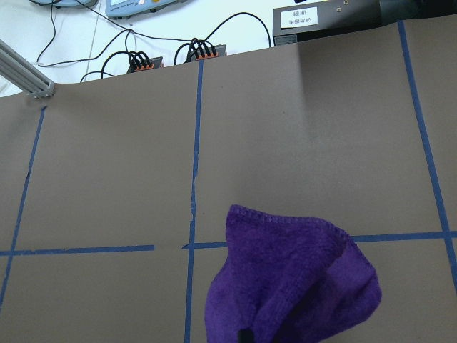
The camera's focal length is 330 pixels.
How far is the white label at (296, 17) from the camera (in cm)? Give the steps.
Physical size ≈ 7.7 cm
Edge pixels: (281, 19), (317, 15)
Size in the image = √((317 − 281)² + (19 − 15)²) = 36 px
Depth = focal length × physical size / size in the image = 330 × 7.7 / 36 = 70.6 cm
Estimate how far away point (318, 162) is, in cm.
57.3
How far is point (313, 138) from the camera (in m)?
0.591
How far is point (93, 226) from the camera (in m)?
0.647
